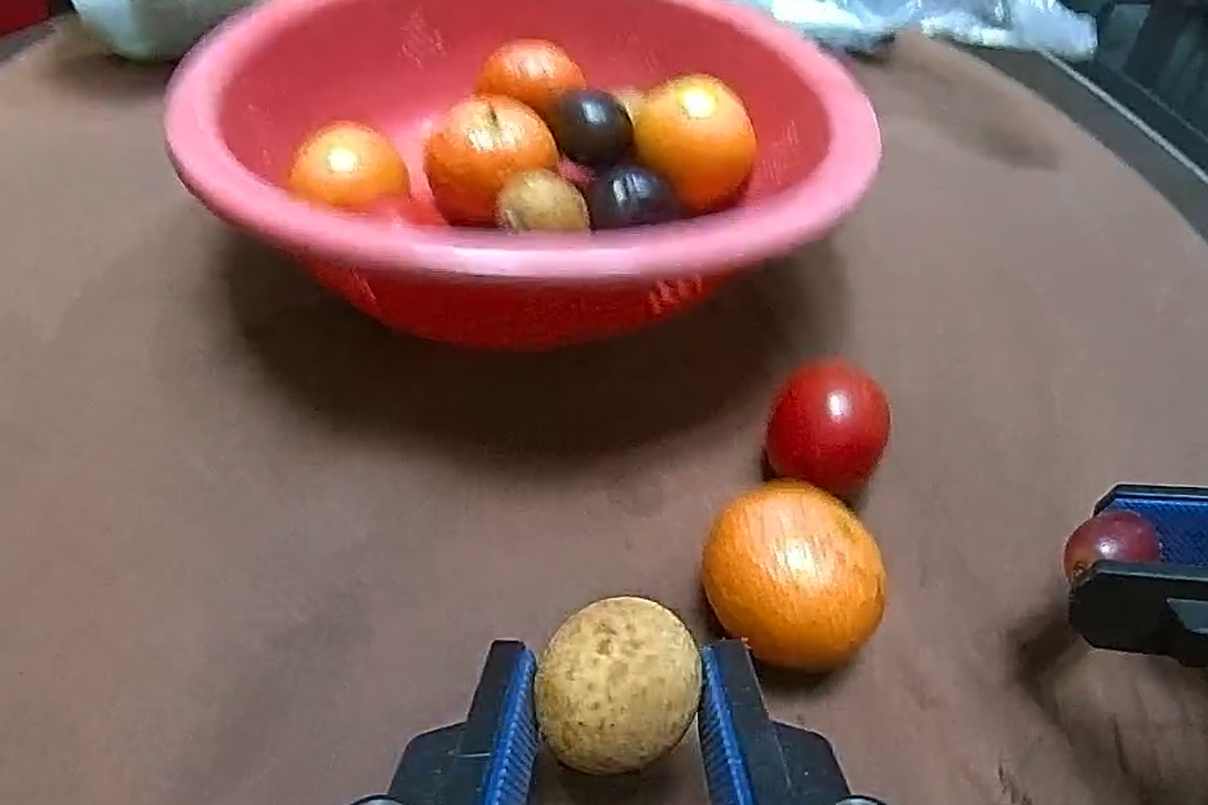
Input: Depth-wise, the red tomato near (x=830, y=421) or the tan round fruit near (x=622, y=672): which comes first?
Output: The tan round fruit.
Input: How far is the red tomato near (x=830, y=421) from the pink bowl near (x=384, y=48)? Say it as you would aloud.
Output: Twenty centimetres.
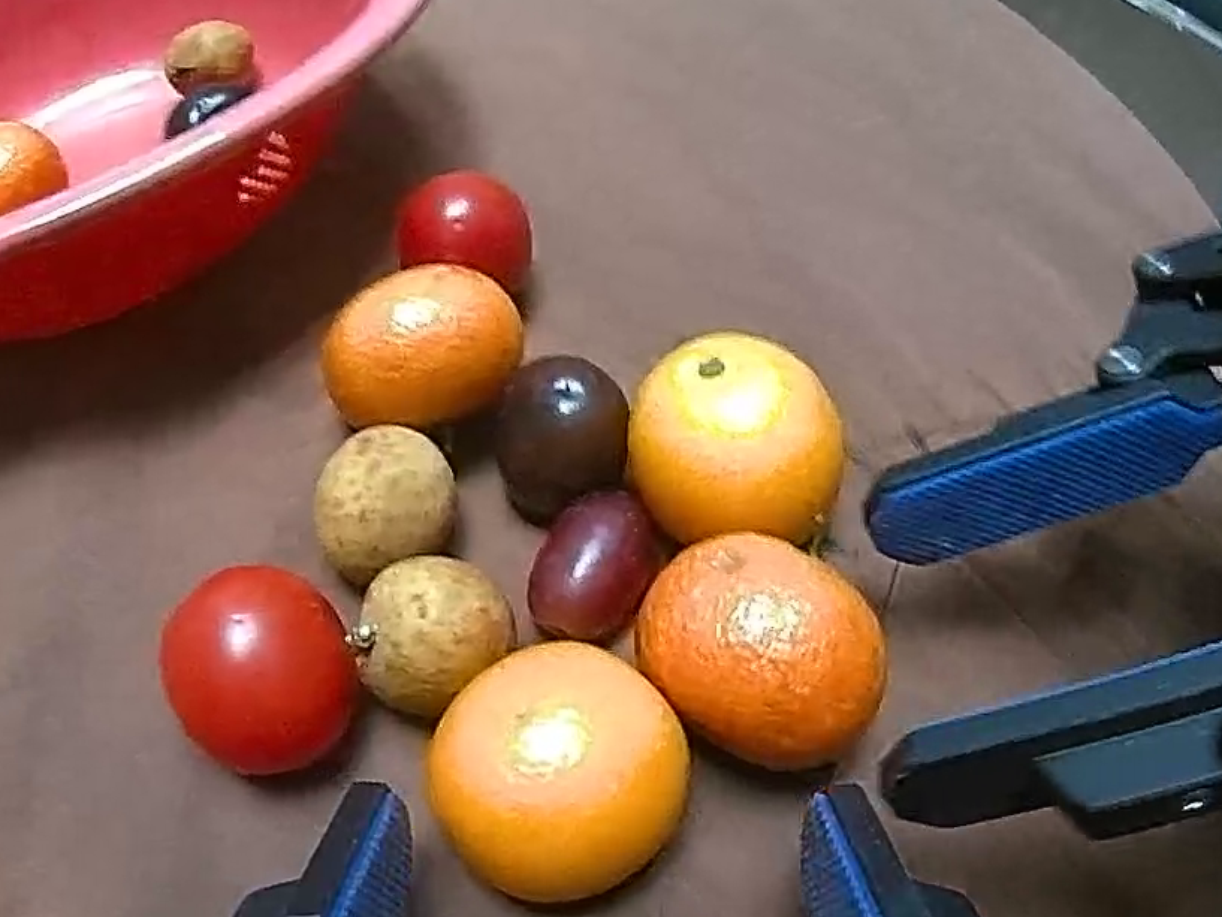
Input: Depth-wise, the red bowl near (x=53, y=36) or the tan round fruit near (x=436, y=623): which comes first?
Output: The tan round fruit.
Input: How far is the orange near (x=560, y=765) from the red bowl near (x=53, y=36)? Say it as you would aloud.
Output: Twenty-nine centimetres.
